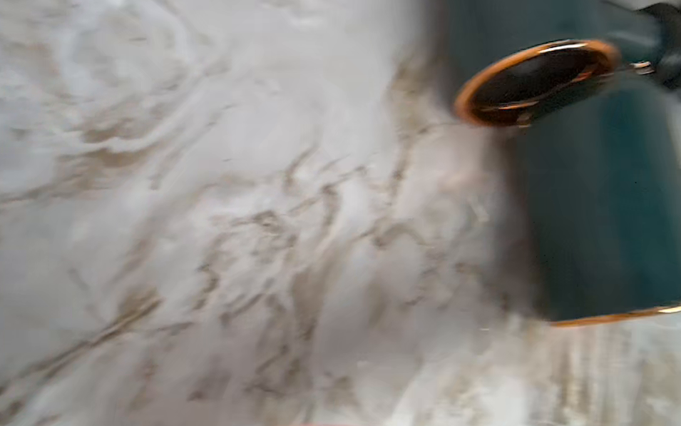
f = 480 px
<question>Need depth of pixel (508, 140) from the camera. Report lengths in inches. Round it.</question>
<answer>12 inches</answer>
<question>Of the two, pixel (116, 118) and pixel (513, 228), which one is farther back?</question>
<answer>Pixel (513, 228)</answer>
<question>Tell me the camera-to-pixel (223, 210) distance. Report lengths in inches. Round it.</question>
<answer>9 inches</answer>
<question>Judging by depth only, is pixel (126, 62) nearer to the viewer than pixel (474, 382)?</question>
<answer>Yep</answer>
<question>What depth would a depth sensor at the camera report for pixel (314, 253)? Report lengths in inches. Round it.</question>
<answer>9 inches</answer>
